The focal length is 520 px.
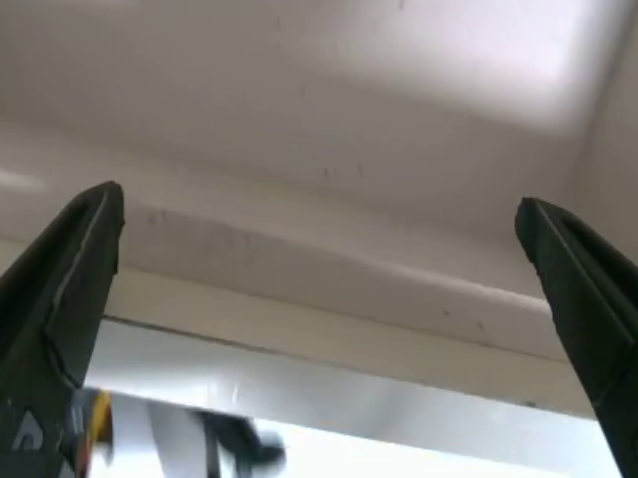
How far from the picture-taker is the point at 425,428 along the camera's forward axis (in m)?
0.14

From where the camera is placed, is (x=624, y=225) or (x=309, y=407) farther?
(x=624, y=225)

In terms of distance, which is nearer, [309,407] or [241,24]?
[309,407]

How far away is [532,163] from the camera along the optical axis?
29.9 cm

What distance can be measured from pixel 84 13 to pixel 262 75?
0.301 ft

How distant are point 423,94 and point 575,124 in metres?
0.09

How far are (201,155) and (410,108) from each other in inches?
4.55

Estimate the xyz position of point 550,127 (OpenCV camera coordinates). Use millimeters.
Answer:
(128, -62, 294)

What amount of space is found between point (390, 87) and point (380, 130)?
23 millimetres

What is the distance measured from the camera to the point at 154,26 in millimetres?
251

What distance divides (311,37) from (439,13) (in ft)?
0.22

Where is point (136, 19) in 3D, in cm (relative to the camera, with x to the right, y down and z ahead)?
(-9.1, -10.9, 24.9)

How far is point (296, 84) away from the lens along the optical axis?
271mm

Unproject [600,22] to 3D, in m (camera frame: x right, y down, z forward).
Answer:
(0.150, -0.115, 0.281)

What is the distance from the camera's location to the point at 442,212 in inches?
11.76

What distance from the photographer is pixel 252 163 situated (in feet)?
0.91

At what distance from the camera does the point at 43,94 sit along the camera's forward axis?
251mm

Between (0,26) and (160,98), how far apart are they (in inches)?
3.26

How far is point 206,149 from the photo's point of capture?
0.894 feet

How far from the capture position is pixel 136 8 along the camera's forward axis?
24.8 cm
